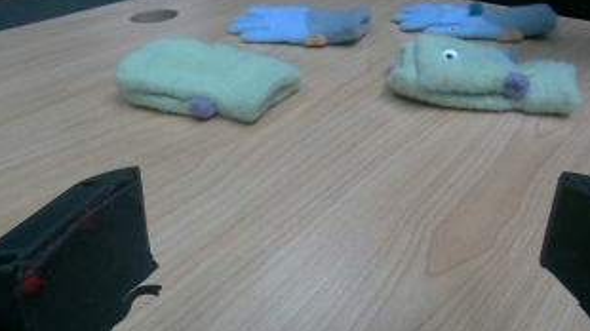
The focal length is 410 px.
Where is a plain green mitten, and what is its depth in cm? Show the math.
Position in the image: (193, 78)
Endpoints: (120, 63), (286, 96)
Size in pixels = √((286 − 120)² + (96 − 63)²) = 169 px
Actual size ≈ 11.1 cm
Depth = focal length × actual size ÷ size in pixels = 410 × 11.1 ÷ 169 = 26.9 cm
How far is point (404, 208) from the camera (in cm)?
19.0
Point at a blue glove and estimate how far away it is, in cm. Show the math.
Position in the image: (295, 23)
Endpoints: (231, 25), (370, 25)
Size in pixels = 370 − 231 = 139 px
Actual size ≈ 12.9 cm
Depth = focal length × actual size ÷ size in pixels = 410 × 12.9 ÷ 139 = 38.1 cm
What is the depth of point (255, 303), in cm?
15.0
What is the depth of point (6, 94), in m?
0.297
